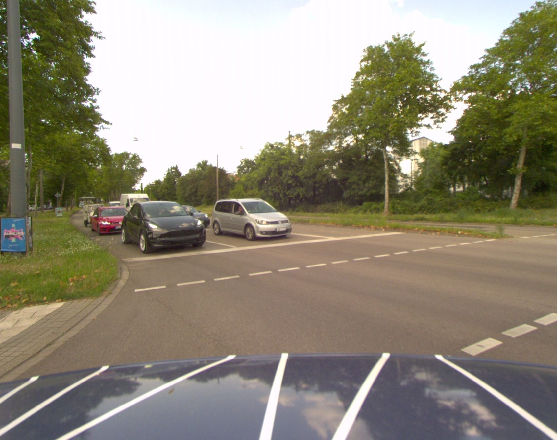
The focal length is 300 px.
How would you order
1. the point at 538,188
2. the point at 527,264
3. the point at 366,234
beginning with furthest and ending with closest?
1. the point at 538,188
2. the point at 366,234
3. the point at 527,264

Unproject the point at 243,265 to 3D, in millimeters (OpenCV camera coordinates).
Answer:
(-909, 1168, 7974)

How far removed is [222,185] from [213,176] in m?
2.65

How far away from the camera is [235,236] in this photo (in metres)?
13.7

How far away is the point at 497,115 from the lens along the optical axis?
20377 millimetres

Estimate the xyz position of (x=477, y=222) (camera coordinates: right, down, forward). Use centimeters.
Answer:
(1223, 15, 1805)

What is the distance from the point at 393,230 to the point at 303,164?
21.6 metres

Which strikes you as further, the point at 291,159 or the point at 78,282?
the point at 291,159

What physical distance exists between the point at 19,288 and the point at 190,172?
6745 centimetres

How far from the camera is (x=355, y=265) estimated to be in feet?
24.1

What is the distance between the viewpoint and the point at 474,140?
22.7 m

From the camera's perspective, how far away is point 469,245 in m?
9.68

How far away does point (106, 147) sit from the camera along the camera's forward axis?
39.0m

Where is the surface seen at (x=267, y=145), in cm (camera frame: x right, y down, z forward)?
(-130, -944, 3731)

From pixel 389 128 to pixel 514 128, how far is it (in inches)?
286

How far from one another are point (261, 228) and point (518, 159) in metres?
26.5

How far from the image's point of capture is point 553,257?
7.71 metres

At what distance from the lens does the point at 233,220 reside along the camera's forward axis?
12.4 metres

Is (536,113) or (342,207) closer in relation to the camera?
(536,113)

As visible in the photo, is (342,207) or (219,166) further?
(219,166)

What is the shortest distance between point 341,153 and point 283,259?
73.3ft

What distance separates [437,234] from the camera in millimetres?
11830

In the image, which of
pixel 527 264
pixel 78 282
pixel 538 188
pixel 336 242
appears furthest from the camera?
pixel 538 188
